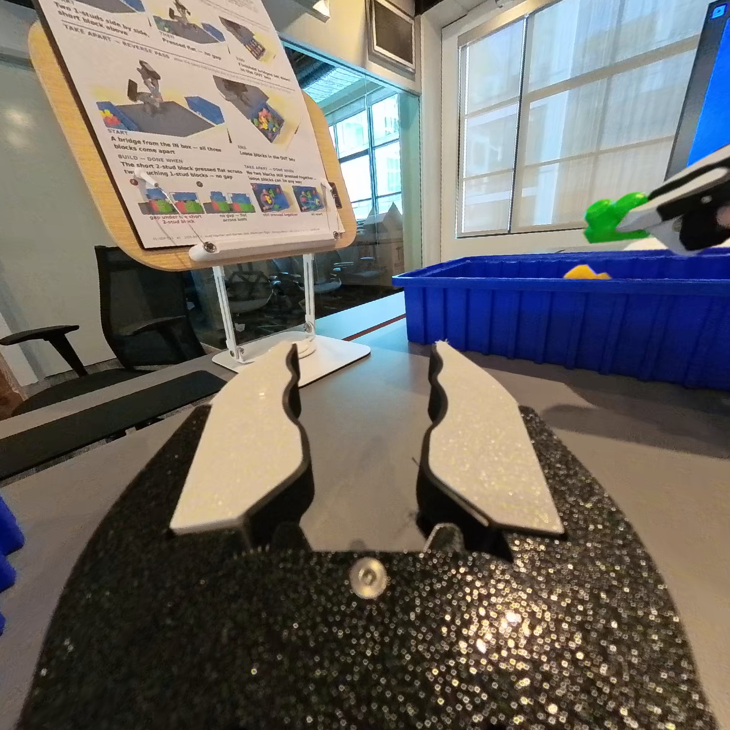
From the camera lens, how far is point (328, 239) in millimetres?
446

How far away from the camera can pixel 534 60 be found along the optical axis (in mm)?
3200

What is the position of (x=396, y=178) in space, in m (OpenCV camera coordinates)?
(0.454, -2.701, 4.435)

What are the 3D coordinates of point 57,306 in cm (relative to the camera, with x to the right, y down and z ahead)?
(-274.6, -52.5, 274.0)

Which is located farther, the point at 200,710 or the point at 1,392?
the point at 1,392

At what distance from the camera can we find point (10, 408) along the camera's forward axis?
1.70m

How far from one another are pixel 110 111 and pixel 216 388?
29.7cm

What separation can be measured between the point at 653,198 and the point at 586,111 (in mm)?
4126

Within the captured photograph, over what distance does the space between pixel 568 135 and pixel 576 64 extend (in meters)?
0.58

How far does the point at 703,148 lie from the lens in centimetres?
179.8

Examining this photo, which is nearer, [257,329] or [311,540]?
[311,540]

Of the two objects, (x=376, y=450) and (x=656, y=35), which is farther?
(x=656, y=35)

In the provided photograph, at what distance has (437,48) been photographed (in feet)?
11.65

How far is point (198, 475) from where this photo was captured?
0.230ft

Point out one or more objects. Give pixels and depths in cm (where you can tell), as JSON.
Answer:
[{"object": "wooden board", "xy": [59, 99], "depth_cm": 27.5}, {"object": "yellow block", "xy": [584, 272]}, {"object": "grey worktop", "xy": [363, 414], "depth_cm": 30.3}]

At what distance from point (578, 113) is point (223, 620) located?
4570 millimetres

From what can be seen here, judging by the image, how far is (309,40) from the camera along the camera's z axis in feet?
8.41

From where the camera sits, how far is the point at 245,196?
0.38 meters
